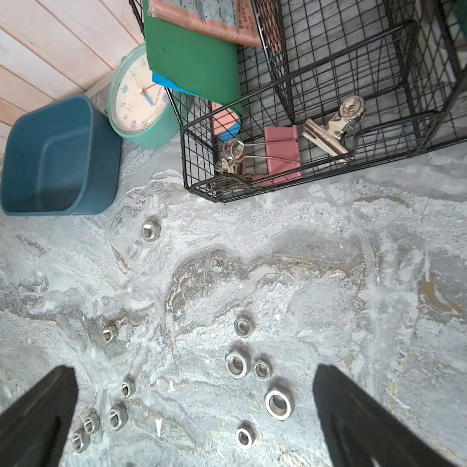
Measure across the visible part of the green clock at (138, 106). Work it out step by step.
True size ≈ 12.5 cm
Edge pixels: (119, 67), (157, 146)
Apparent size = √((157 - 119)² + (146 - 67)²) = 88 px
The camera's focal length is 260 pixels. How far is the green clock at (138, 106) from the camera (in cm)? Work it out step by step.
Depth = focal length · true size / apparent size = 260 · 12.5 / 88 = 36.9 cm
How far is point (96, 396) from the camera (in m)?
0.380
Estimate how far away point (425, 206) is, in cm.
21.2
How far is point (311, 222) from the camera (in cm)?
25.6
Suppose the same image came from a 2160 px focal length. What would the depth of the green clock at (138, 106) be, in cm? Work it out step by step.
Depth = focal length · true size / apparent size = 2160 · 12.5 / 88 = 306.8 cm
